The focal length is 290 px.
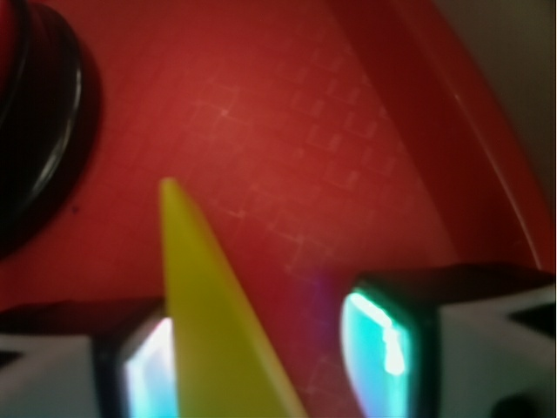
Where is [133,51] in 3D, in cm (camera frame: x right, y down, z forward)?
(-3.9, -4.8, 8.1)

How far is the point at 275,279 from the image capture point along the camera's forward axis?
72mm

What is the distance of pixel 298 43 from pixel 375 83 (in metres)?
0.03

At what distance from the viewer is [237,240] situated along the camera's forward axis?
73 mm

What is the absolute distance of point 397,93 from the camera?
7.8 centimetres

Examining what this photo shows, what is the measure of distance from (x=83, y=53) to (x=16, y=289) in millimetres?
70

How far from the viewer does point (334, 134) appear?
79mm

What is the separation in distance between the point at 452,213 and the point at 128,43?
0.10 m

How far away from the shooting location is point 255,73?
81 millimetres

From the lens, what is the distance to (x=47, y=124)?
6.1 cm

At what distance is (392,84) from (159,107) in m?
0.07

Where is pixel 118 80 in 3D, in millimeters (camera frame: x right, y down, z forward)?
(-42, -38, 80)

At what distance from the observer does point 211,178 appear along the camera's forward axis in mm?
76

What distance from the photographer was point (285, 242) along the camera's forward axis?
7.3 centimetres

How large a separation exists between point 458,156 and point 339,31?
5.1cm

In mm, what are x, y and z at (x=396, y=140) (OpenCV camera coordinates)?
(37, -20, 79)

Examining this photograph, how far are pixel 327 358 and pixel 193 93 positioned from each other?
78mm

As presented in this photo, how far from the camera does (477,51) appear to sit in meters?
0.09
